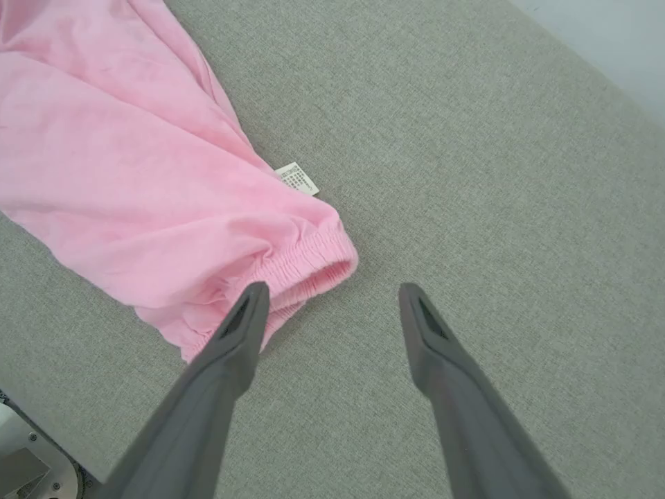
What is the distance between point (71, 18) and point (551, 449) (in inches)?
16.57

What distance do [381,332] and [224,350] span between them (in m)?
0.152

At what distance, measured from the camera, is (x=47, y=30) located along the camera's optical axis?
0.213 m

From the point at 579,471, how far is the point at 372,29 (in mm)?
346

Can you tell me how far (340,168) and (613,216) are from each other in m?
0.212

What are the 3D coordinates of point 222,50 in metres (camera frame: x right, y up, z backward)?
(-0.079, 0.142, -0.241)

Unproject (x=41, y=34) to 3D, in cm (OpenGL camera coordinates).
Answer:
(-19.0, 14.0, -21.3)

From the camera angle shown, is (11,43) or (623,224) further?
(623,224)

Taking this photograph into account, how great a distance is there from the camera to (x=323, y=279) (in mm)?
195

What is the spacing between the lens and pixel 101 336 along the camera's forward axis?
21.5 centimetres

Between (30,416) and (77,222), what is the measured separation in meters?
0.132

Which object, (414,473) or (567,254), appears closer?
(414,473)

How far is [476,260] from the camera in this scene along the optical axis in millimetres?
230

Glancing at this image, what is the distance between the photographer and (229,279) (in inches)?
7.39

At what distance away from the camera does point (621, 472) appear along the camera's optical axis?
0.217m

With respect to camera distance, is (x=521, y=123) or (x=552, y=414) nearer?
(x=552, y=414)

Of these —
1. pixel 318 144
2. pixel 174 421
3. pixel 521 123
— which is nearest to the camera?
pixel 174 421

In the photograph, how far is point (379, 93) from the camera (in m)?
0.249

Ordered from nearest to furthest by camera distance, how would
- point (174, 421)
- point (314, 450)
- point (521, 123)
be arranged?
point (174, 421) → point (314, 450) → point (521, 123)

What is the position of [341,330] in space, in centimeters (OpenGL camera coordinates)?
(0.6, -5.2, -21.7)

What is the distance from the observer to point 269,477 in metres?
0.209

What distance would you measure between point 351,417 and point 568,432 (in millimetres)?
144

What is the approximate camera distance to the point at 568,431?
0.218 m
